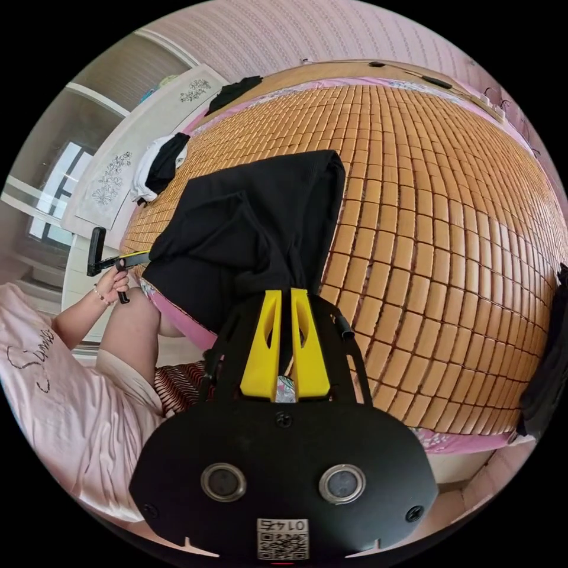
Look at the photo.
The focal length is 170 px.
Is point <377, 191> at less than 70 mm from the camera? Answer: No.
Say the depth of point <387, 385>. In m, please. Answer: 0.13 m from the camera.
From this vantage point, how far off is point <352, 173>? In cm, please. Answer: It's roughly 19 cm from the lens.
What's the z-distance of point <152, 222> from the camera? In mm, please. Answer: 478 mm.
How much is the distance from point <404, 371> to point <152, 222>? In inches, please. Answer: Roughly 31 in.
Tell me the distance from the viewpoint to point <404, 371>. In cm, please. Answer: That's 13 cm.
